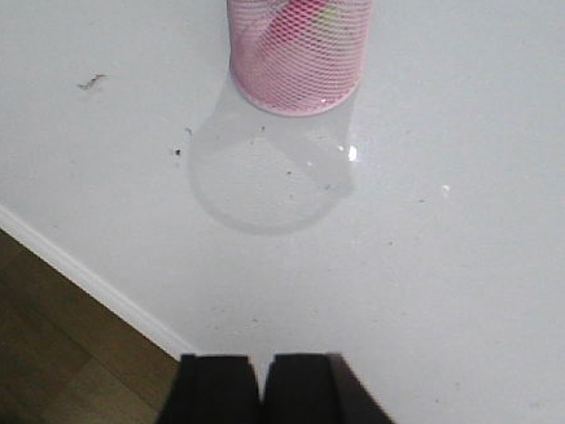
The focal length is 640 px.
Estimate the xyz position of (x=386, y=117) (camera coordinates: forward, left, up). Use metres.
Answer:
(0.385, -0.062, 0.056)

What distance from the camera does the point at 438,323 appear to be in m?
0.327

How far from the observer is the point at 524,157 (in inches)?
14.75

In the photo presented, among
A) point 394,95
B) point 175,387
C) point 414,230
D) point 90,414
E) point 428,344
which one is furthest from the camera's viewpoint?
point 90,414

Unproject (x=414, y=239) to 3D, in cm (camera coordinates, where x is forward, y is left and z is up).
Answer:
(34.8, -7.1, -1.5)

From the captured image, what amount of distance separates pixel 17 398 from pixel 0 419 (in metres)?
0.040

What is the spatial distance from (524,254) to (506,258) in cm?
1.0

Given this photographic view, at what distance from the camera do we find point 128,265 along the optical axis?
0.336 metres

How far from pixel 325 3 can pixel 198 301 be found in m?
0.159

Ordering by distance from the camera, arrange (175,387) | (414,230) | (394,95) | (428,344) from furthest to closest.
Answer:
(394,95) → (414,230) → (428,344) → (175,387)

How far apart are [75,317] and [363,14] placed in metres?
0.920

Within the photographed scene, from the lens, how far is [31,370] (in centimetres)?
105.8

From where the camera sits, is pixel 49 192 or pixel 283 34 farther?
pixel 49 192

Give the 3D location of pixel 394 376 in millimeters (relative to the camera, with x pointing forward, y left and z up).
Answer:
(314, -55, -81)

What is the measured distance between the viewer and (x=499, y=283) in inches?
13.32

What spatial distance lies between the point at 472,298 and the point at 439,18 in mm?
190

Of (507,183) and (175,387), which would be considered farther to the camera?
(507,183)

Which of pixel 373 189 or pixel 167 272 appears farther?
pixel 373 189

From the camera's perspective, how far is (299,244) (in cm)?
34.5

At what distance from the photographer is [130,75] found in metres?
0.394

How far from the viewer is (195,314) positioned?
0.324 m

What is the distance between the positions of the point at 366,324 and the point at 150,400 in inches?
31.68

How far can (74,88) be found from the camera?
0.388 metres
